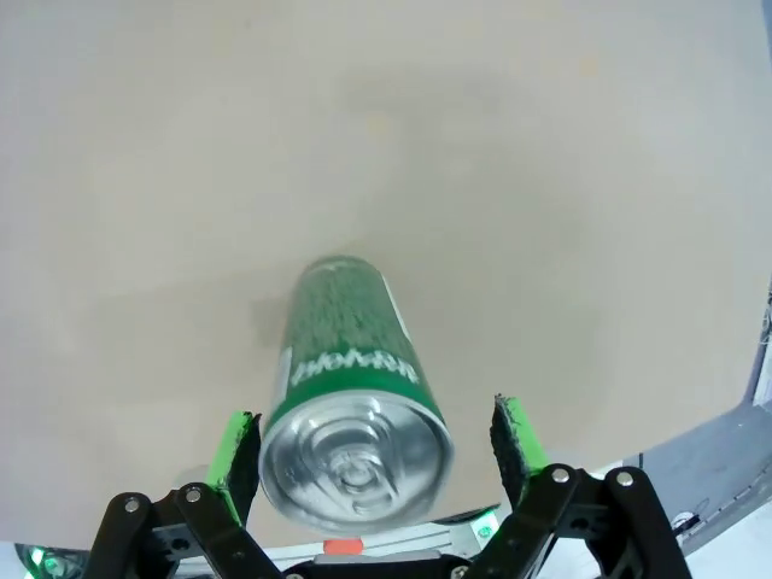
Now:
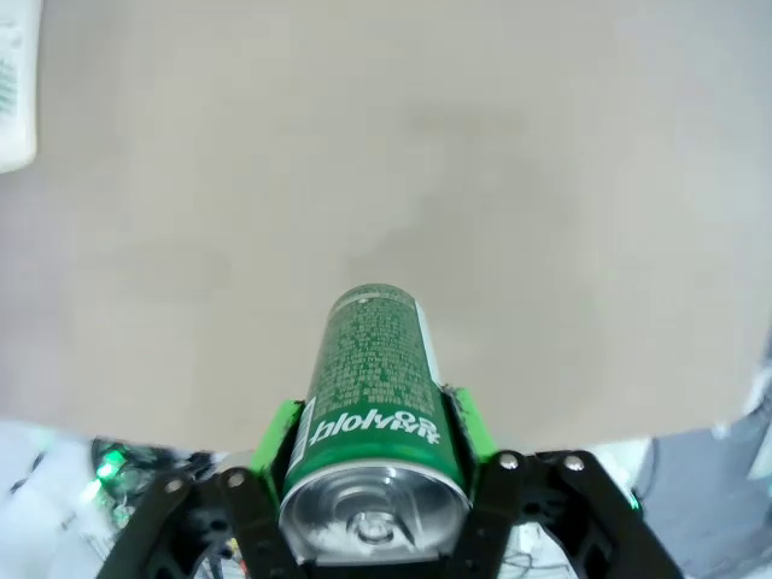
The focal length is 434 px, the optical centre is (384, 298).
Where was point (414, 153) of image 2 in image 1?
[140, 158]
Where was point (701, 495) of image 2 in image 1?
[703, 435]
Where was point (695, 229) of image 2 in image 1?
[636, 165]
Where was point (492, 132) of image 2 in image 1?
[245, 88]
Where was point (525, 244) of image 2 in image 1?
[342, 250]
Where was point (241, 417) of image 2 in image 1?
[89, 517]
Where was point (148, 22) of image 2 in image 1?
out of view
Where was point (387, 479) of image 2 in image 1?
moved
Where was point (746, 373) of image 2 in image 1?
[740, 348]
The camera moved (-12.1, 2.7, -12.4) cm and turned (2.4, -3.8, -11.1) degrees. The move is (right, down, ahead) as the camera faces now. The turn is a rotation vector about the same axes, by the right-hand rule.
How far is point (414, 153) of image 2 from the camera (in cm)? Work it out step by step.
Same point in image 1: (140, 158)
Lens distortion: too large to triangulate
Depth by eye: about 32.7 cm
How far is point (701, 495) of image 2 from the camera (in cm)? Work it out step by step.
Same point in image 1: (703, 435)
Lens distortion: too large to triangulate
Depth by eye: about 155.9 cm
